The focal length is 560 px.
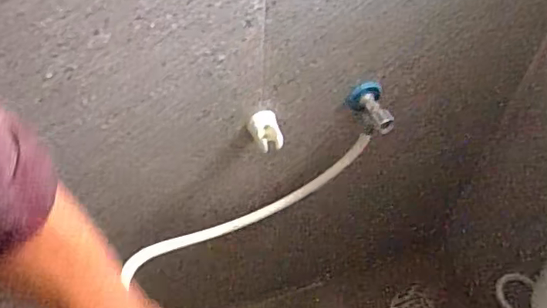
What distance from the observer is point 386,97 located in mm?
703

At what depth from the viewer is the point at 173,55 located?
542 mm

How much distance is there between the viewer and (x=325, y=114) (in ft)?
2.28

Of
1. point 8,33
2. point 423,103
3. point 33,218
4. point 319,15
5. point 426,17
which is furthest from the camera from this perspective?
point 423,103

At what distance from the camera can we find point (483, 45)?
27.14 inches

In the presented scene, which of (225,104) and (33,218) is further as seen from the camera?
(225,104)

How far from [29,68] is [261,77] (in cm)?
23.5

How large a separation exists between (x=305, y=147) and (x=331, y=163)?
0.05m

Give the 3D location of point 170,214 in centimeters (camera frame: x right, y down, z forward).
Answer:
(-13.6, 8.0, 73.7)

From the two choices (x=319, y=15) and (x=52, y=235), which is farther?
(x=319, y=15)

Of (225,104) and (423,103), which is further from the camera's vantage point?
(423,103)

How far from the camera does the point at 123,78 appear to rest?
1.775ft

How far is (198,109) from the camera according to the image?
0.61 m

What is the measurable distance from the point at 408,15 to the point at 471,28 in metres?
0.10

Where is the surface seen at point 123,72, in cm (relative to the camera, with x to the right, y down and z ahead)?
(-14.5, -7.9, 53.6)

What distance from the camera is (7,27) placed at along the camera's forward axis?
18.01 inches

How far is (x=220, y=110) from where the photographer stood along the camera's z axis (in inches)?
24.55

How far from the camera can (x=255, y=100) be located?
2.075 feet

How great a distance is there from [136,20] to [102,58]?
51mm

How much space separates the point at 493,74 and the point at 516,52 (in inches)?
1.53

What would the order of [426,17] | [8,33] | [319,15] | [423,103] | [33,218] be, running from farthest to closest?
[423,103], [426,17], [319,15], [8,33], [33,218]

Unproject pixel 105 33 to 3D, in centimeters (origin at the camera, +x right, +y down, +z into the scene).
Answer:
(-15.1, -10.8, 49.3)

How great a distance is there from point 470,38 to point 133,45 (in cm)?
40.5
